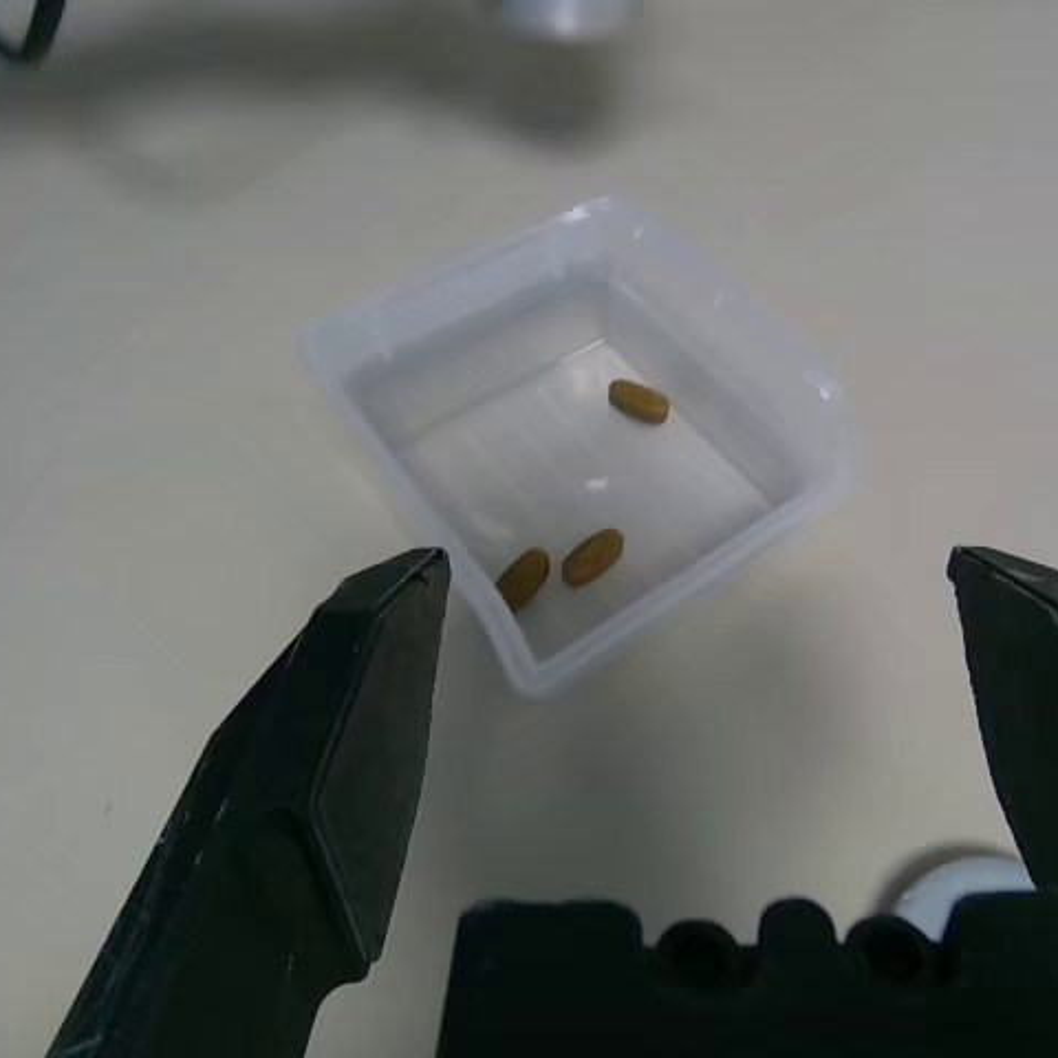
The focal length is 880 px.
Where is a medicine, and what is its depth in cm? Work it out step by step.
Location: (594, 558)
Edge pixels: (562, 579), (622, 538)
Size in pixels = sqrt((622 - 562)^2 + (579 - 538)^2) = 73 px
Actual size ≈ 1.6 cm
Depth = focal length * actual size / size in pixels = 880 * 1.6 / 73 = 19.3 cm
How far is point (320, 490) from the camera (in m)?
0.215
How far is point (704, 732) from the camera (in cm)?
17.8
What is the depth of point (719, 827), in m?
0.167
